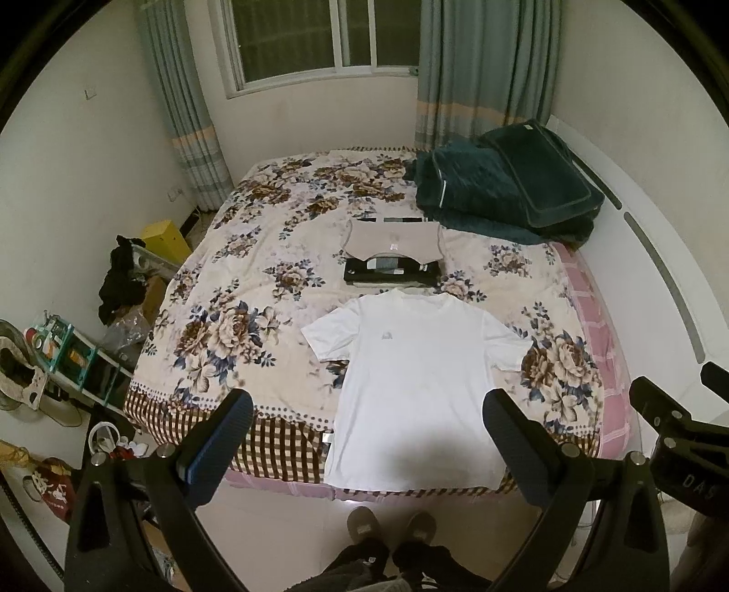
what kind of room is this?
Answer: a bedroom
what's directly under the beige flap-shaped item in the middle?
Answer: a black item with a pale label
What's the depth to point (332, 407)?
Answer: About 692 millimetres.
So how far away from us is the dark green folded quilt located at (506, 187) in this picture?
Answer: 960 millimetres from the camera.
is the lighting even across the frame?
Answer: No, the middle is fairly bright but the corners go black and there's a soft shadow near the bottom.
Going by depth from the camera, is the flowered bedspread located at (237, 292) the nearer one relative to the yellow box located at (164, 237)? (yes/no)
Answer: yes
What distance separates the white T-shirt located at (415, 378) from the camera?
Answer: 731 millimetres, roughly.
